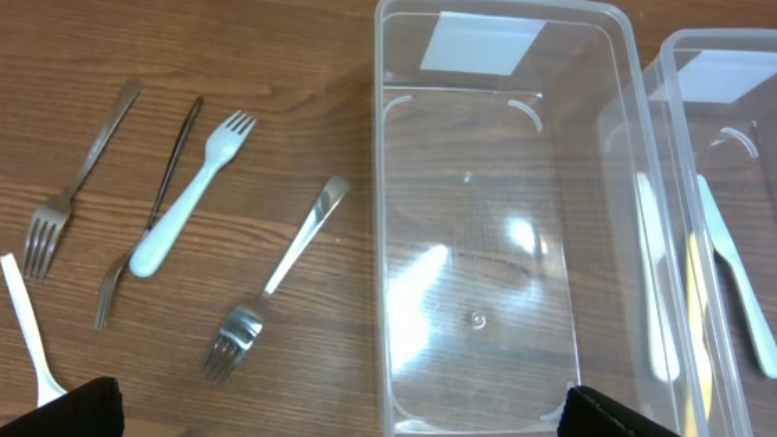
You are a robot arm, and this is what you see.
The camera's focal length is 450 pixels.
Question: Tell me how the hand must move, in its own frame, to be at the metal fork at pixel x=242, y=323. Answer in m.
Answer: 0.077 meters left, 0.133 meters down and 0.206 meters forward

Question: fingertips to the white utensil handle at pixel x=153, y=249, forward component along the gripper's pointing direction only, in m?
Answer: 0.235 meters

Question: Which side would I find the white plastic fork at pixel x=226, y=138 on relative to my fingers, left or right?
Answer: left

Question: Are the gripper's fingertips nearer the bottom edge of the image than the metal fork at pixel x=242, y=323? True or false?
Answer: true

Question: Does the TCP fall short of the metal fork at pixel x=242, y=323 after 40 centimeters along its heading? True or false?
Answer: false

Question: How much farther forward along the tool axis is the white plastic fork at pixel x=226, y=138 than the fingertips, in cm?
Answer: 29.9 centimeters

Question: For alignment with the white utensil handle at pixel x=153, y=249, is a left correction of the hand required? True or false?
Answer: true

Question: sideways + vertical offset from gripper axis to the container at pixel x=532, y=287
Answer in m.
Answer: 0.154 meters right and 0.124 meters down

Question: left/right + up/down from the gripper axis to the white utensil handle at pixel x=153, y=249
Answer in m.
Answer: 0.146 meters left and 0.085 meters down

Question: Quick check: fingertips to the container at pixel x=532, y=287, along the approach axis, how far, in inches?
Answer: 9.6 inches

